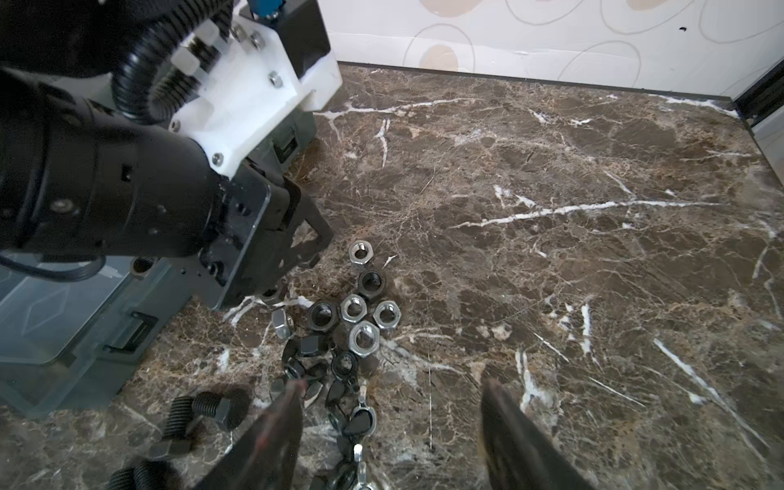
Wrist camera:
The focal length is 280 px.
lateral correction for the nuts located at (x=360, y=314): left
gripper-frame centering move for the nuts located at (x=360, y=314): left by 1.0 in and down by 2.4 in
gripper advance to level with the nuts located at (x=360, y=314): 4.4 in
